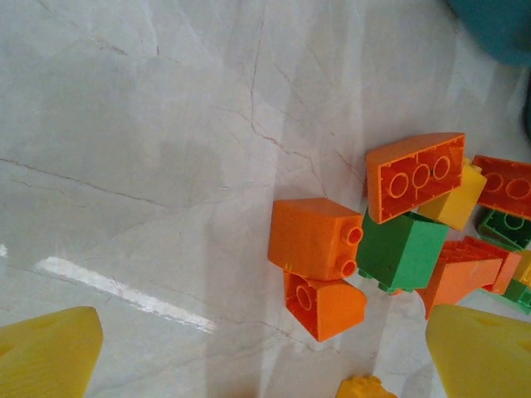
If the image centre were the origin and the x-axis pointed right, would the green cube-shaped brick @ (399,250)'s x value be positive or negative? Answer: positive
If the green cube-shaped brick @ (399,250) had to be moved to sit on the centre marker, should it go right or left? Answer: left
